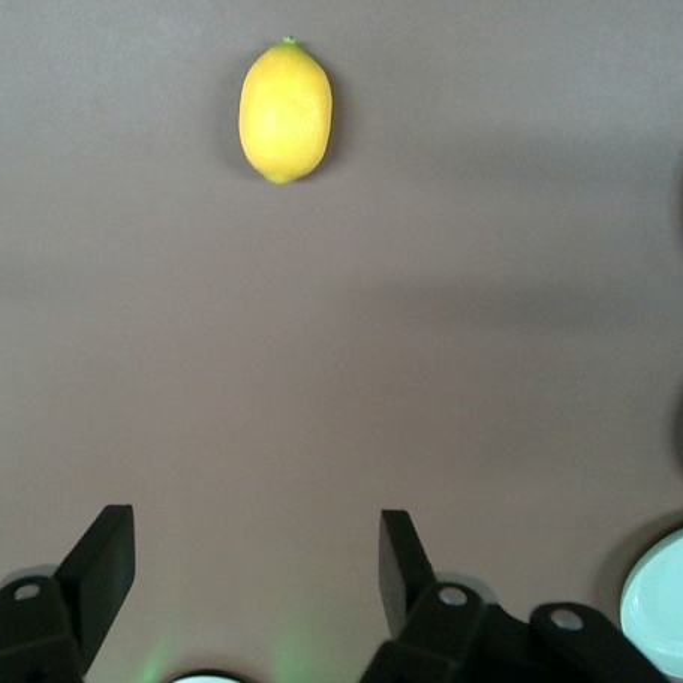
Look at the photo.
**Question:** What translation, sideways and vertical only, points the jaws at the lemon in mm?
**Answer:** right 6 millimeters, then up 194 millimeters

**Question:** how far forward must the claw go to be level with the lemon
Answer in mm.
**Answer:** 220 millimeters

